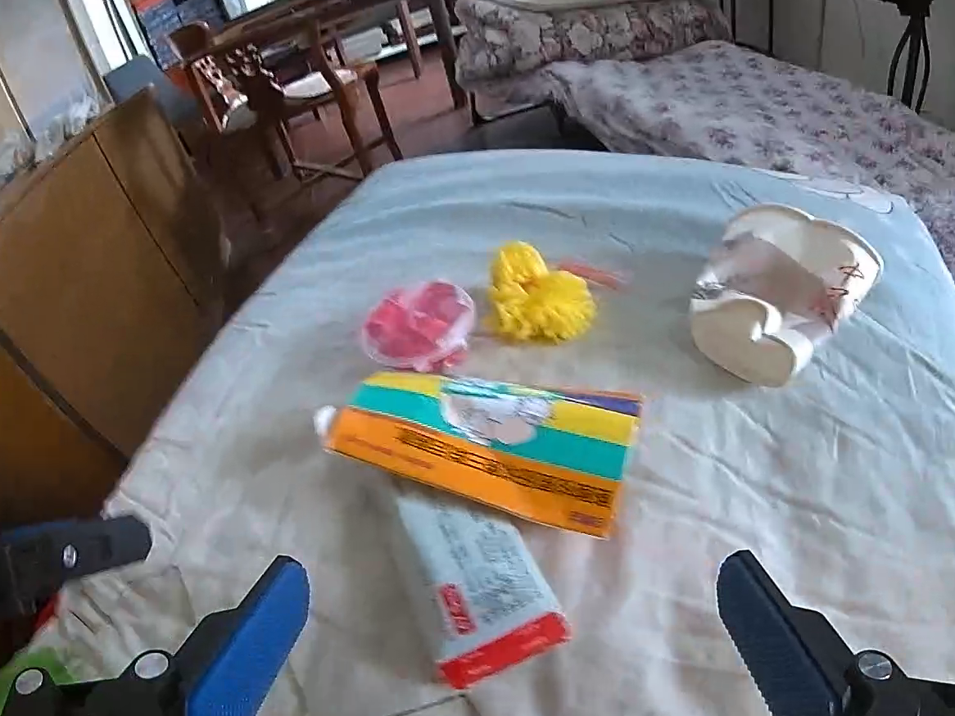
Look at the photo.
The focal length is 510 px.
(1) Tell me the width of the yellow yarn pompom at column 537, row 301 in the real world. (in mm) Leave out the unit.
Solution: 47
